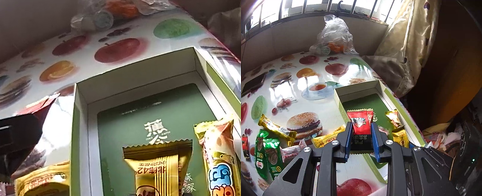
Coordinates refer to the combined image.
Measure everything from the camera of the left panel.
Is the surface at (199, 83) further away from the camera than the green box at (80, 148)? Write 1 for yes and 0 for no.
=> 1
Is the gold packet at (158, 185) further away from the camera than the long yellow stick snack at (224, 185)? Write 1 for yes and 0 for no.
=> 0
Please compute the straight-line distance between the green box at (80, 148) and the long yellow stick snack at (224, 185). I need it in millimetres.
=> Around 132 mm
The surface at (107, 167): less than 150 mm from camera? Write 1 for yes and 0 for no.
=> 0
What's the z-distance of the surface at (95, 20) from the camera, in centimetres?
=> Around 49.8 cm
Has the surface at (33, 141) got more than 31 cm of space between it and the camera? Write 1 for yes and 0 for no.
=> 0
